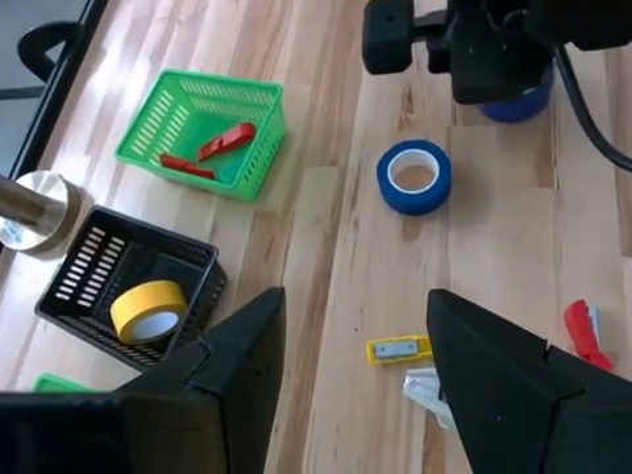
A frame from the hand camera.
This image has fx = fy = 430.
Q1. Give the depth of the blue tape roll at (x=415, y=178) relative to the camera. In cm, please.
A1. 38.4 centimetres

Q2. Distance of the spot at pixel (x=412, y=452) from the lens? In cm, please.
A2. 30.4 centimetres

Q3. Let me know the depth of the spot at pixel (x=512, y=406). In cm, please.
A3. 6.7 centimetres

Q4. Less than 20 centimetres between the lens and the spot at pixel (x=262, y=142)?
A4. No

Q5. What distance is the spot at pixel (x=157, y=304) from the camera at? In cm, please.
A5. 35.0 centimetres

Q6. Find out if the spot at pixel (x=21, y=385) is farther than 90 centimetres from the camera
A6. No

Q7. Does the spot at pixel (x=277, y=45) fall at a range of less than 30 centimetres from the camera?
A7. No

